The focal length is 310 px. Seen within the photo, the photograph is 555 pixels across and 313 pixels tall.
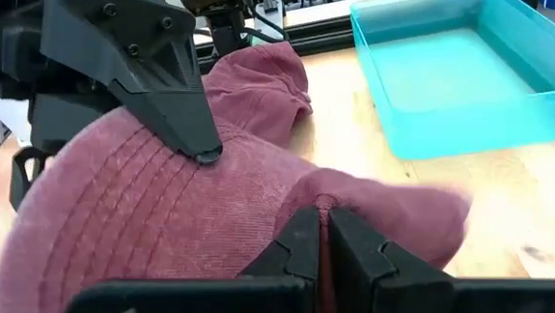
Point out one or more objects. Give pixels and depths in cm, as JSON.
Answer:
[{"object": "maroon hat", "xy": [174, 207], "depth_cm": 11.0}]

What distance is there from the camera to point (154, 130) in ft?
0.39

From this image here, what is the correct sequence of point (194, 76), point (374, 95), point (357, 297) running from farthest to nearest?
1. point (374, 95)
2. point (194, 76)
3. point (357, 297)

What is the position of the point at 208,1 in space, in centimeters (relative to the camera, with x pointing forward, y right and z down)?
(42.5, -9.1, -20.7)

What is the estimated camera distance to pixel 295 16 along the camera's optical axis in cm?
56.0

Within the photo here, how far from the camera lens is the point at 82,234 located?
0.344 feet

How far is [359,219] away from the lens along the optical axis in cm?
8.9

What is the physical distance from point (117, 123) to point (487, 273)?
25.2 cm

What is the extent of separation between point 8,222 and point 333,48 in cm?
46.7

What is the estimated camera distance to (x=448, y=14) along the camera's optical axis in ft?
1.39

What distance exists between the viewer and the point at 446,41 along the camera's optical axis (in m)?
0.42

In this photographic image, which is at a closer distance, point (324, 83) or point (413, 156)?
point (413, 156)

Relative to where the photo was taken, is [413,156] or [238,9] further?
[238,9]

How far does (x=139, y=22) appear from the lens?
0.13 meters

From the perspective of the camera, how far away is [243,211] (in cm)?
12.8

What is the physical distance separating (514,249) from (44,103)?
0.991 feet

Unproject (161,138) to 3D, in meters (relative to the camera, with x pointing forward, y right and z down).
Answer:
(0.120, -0.043, -0.007)

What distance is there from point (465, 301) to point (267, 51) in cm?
39.8
